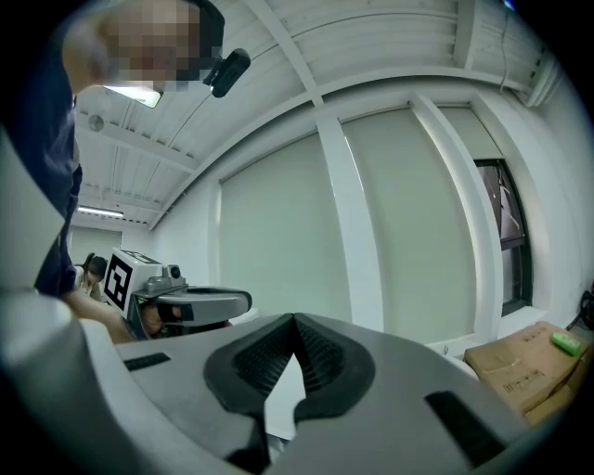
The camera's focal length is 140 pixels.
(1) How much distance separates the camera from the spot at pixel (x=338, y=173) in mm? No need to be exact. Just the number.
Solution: 955
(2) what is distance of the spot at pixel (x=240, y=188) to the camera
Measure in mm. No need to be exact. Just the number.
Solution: 1523
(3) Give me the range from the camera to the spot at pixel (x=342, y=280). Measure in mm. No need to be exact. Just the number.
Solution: 977
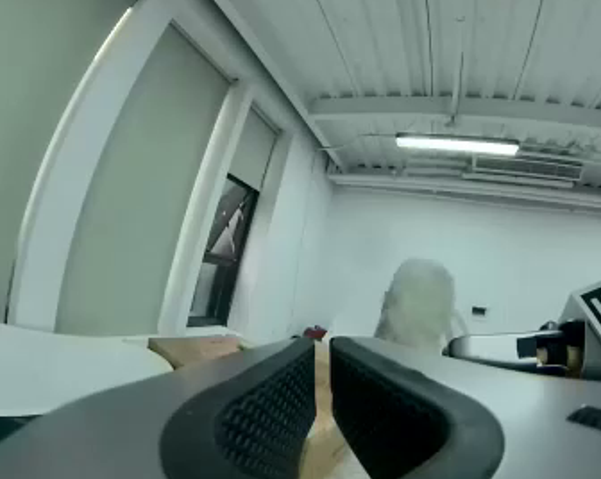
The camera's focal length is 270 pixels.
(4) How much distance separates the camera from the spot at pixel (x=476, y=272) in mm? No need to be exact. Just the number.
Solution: 3015
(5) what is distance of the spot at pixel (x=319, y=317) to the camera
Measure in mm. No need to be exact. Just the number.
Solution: 3646
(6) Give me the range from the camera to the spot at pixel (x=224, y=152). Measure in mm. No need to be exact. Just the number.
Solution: 1865
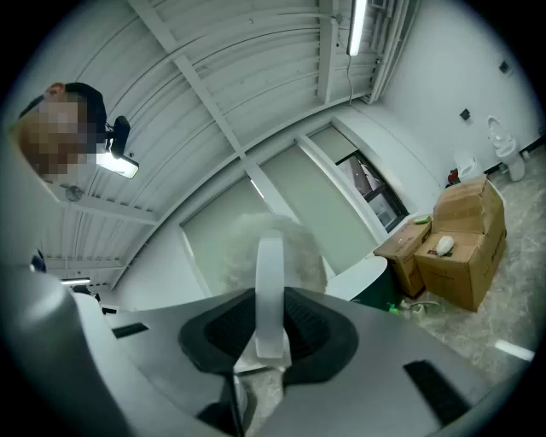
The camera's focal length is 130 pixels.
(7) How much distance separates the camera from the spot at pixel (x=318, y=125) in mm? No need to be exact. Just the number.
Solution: 1838
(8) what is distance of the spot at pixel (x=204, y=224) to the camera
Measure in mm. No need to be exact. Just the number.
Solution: 1871
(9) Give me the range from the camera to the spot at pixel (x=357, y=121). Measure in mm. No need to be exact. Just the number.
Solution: 1649
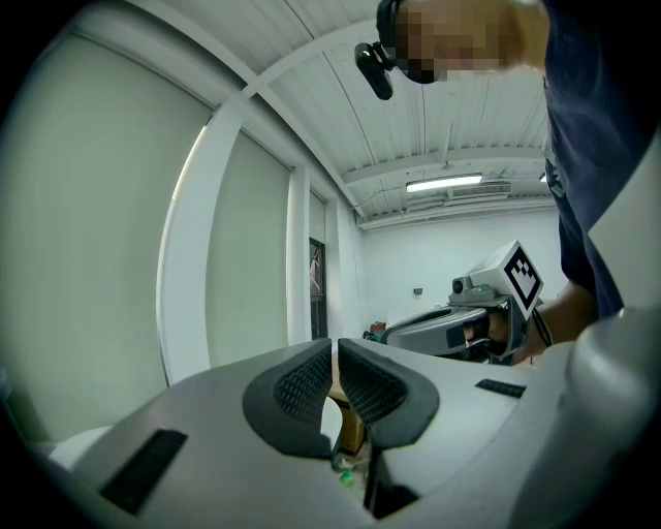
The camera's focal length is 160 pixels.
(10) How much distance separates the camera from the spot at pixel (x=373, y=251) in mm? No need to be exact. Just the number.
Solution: 3378
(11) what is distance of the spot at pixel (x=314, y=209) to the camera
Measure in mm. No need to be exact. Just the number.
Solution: 2013
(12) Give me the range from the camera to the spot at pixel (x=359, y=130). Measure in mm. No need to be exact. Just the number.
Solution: 1372
